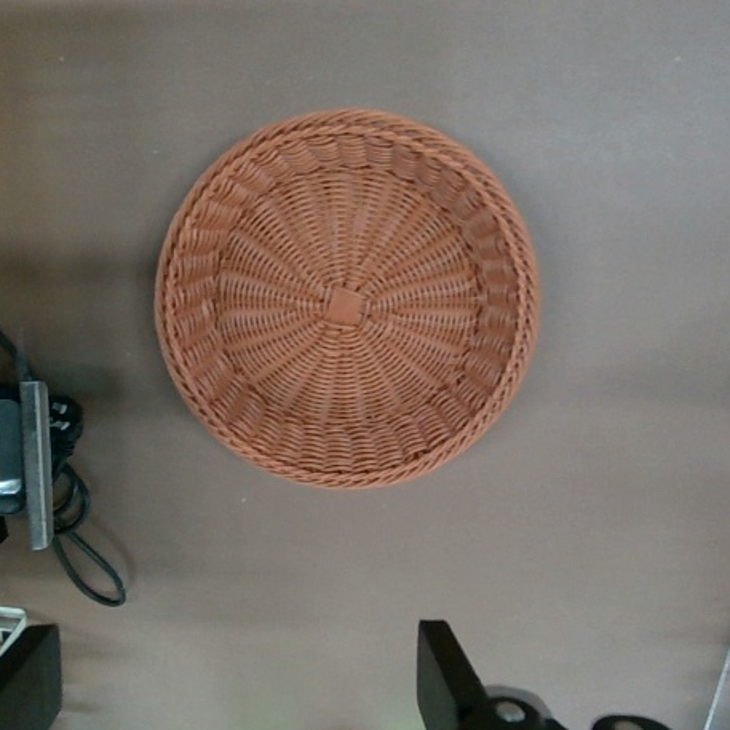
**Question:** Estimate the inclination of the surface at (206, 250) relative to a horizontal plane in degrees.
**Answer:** 54

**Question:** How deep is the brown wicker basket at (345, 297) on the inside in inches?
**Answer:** 2

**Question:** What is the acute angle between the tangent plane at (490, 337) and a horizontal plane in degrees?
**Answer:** 56

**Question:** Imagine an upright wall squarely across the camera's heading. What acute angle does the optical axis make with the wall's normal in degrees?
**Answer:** 73

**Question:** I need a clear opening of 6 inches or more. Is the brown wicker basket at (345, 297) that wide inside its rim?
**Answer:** yes

